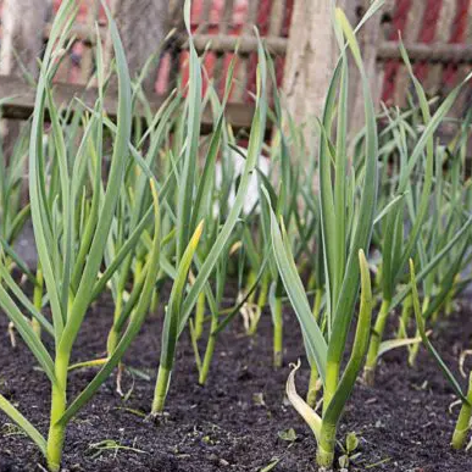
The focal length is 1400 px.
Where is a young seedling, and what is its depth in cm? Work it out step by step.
Location: (338, 257)
Edge pixels: (320, 466), (342, 12)
Span in pixels = √((342 - 320)² + (466 - 12)²) = 455 px
Physical span ≈ 38.9 cm
Depth = focal length × physical span / span in pixels = 1400 × 38.9 / 455 = 119.7 cm
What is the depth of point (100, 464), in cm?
120.4
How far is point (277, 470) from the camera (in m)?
1.275
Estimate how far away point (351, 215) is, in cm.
119.4
